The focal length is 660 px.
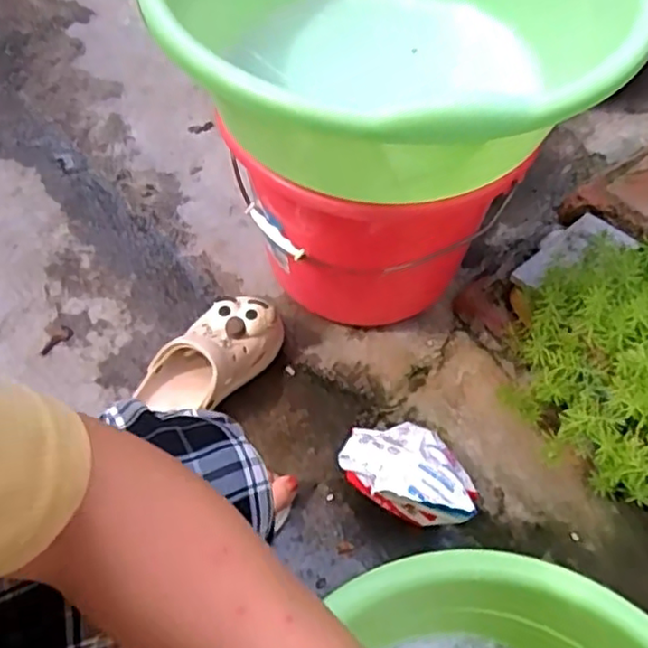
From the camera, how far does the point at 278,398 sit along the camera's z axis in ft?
2.920

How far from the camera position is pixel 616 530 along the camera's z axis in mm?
828

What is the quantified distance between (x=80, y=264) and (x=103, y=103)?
16.16 inches

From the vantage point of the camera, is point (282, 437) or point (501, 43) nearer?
point (501, 43)

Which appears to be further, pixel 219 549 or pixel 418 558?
pixel 418 558

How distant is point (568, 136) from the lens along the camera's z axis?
1.120 metres

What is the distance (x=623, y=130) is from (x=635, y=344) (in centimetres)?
60.1

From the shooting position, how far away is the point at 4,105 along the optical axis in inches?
48.73

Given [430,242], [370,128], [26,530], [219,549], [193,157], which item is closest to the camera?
[26,530]

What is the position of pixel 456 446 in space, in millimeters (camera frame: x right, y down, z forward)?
(170, 155, 867)

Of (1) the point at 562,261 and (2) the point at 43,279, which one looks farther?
(2) the point at 43,279

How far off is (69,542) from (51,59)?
1301mm

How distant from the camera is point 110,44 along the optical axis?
1.339 meters

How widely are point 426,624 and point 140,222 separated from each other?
2.350 ft

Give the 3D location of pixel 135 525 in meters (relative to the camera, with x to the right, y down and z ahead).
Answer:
(-0.077, 0.081, 0.273)

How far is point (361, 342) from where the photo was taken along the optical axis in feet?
3.073

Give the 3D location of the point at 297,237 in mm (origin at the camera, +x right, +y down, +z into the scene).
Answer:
(-31, -104, 770)

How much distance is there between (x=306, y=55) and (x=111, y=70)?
2.281 feet

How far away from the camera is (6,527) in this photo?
0.238m

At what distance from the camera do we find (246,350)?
85.3 cm

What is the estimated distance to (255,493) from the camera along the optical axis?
1.250 ft

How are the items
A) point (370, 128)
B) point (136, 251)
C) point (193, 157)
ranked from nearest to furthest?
1. point (370, 128)
2. point (136, 251)
3. point (193, 157)

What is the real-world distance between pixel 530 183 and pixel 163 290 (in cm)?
63.3
